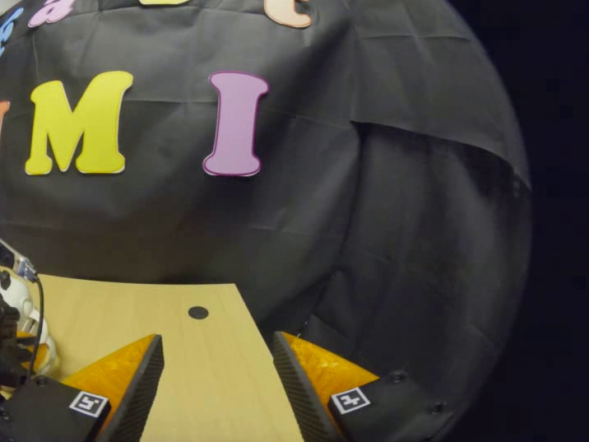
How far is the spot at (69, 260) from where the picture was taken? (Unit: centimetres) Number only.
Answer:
63.6
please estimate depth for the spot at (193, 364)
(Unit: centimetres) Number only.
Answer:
49.0
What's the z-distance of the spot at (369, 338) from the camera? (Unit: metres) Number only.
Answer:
0.968
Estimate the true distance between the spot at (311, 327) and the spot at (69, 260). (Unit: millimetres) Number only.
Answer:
1082
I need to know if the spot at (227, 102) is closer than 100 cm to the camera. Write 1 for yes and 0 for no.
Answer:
1
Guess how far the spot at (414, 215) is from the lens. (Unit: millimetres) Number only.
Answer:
867
